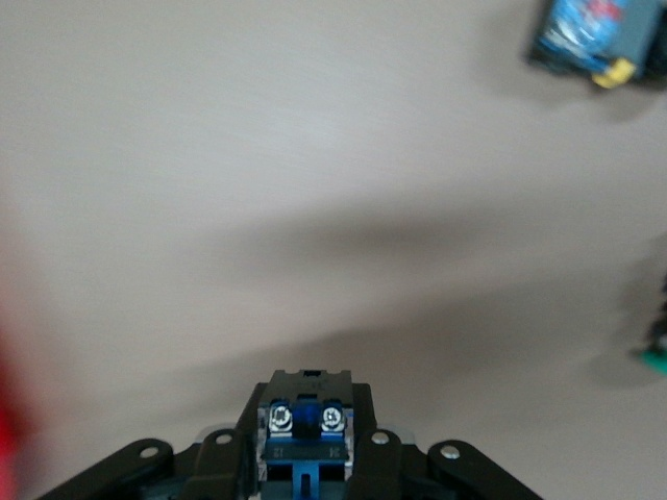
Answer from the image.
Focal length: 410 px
Find which of the spot at pixel (20,330) and the spot at pixel (336,392) lies farther from the camera. Answer: spot at pixel (20,330)
Find the depth of the spot at pixel (150,196). Use centimetres. A rough figure will do. Number only. Answer: 20
Not the pixel distance, the real one: how far is the spot at pixel (139,216) from the spot at pixel (20,330)? Use centimetres. A rough figure will do. Number only. Answer: 9
Let me know the depth of the spot at pixel (218,123). Use centimetres. A rough figure will do. Number only. Answer: 20
distance camera the spot at pixel (107,150)
Use centimetres. A rough figure will do. Number only. Answer: 20
How far does the camera sit from the spot at pixel (219,394)? Use centimetres. A rough figure will do. Number only. Answer: 22
